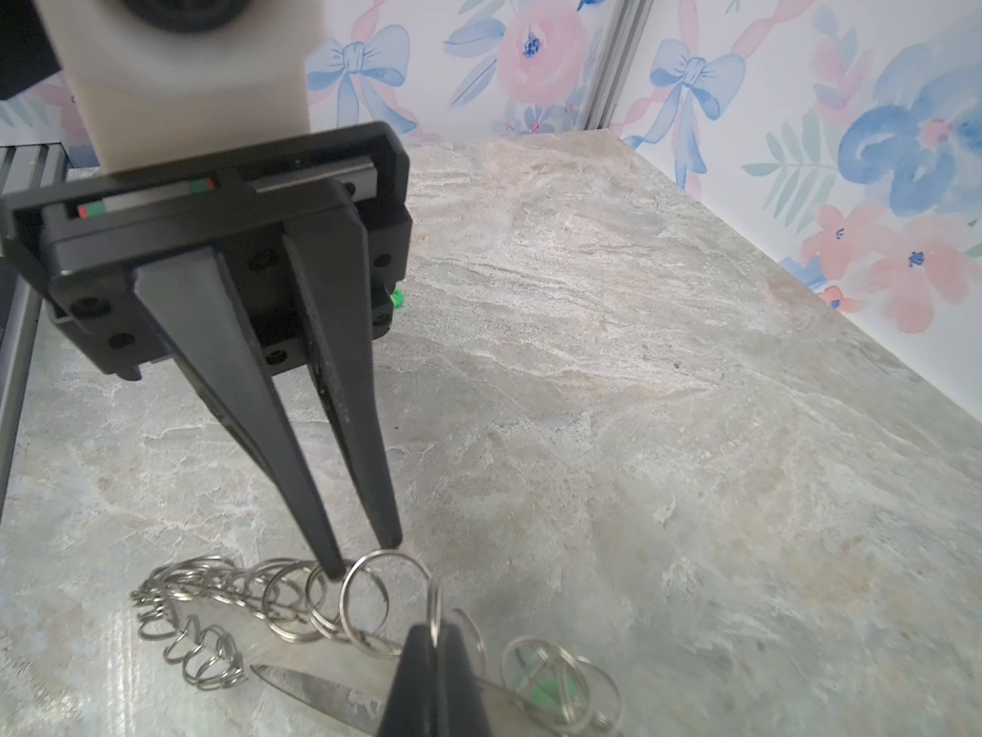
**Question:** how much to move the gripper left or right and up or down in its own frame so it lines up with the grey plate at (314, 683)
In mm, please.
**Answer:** left 54 millimeters; down 122 millimeters

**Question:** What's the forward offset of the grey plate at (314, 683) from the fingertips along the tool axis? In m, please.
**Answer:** 0.071 meters

